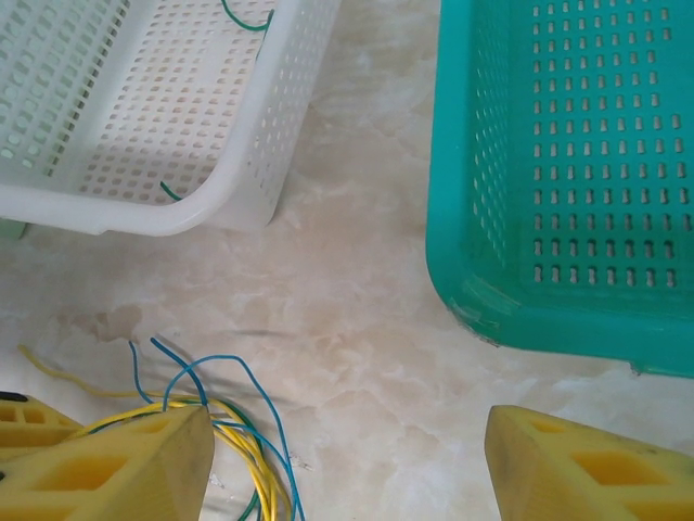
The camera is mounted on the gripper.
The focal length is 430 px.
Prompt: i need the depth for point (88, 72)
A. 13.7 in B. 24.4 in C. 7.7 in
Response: A.

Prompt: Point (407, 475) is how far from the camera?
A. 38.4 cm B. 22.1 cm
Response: B.

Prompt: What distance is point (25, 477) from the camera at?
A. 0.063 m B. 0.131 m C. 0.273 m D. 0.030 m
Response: A.

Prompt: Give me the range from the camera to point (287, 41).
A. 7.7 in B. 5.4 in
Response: A.

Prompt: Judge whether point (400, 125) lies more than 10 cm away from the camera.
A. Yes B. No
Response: A.

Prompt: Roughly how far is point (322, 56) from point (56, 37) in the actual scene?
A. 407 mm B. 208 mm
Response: B.

